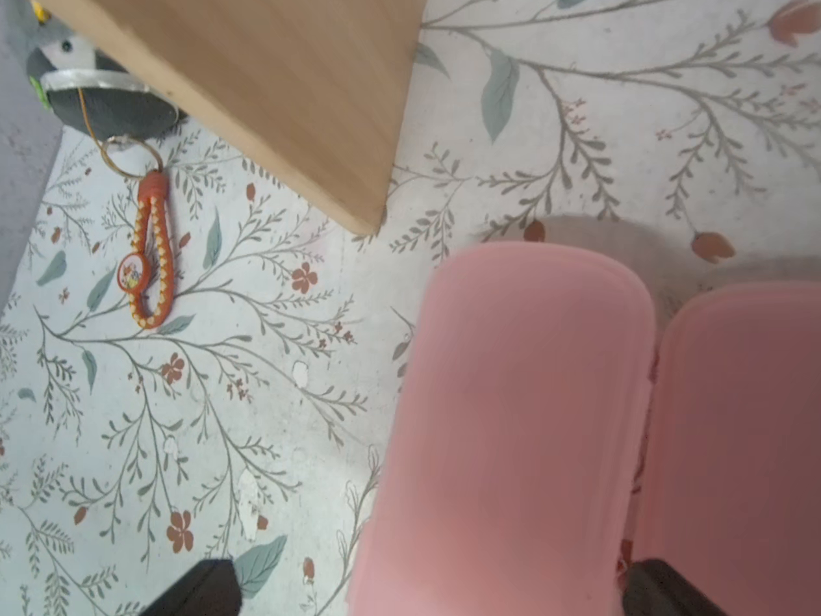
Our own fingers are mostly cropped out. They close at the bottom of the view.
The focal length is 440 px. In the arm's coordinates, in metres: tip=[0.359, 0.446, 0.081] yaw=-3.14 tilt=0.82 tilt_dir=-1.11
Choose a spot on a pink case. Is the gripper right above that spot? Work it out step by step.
Pink case: pixel (482, 591)
Going straight down, the gripper lands at: (506, 544)
Gap right in the image ≈ -0.009 m
Gap up in the image ≈ -0.015 m
Image right, in the arm's axes = (cos(yaw), sin(yaw)) = (cos(-3.14), sin(-3.14)) = (-1.000, -0.002)
Image up, in the arm's axes = (-sin(yaw), cos(yaw)) = (0.002, -1.000)
Move = gap right × image right + gap up × image up = -0.009 × (-1.000, -0.002) + (-0.015) × (0.002, -1.000) = (0.009, 0.015) m
Target = tip + move = (0.359, 0.446) + (0.009, 0.015) = (0.368, 0.461) m
Length of the move = √(0.009² + 0.015²) = 0.017 m
Lined up (within 0.02 m)? 0.017 < 0.02, so yes
